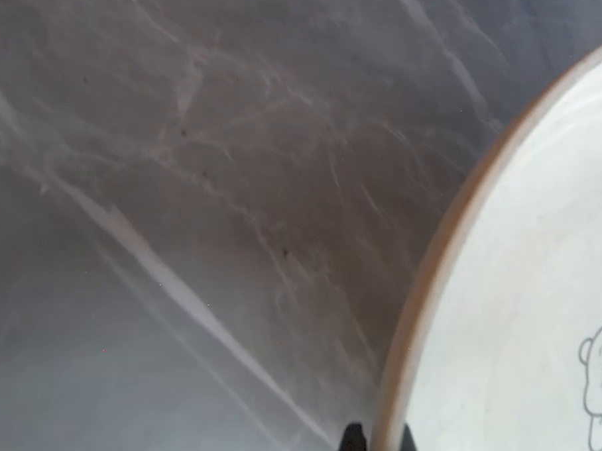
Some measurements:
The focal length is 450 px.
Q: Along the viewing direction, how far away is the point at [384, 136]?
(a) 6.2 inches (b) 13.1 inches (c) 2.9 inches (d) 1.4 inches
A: (a)
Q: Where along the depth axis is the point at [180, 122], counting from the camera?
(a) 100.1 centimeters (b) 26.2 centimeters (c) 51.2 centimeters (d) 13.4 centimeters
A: (d)
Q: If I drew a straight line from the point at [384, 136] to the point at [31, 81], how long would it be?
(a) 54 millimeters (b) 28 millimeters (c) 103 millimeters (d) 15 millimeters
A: (c)
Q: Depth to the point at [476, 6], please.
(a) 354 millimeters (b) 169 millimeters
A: (b)
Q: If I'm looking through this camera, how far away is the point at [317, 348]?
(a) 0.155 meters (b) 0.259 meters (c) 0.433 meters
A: (a)
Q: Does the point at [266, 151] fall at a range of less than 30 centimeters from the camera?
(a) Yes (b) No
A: (a)
